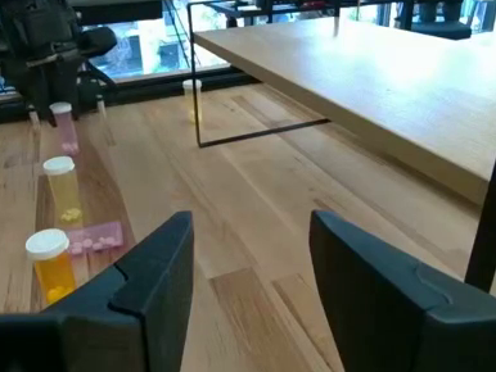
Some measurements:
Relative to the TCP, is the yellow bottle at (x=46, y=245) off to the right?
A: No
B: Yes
A
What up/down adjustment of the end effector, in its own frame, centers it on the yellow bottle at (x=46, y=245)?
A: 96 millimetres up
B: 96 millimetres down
B
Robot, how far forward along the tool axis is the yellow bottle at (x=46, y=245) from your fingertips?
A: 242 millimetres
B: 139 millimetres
B
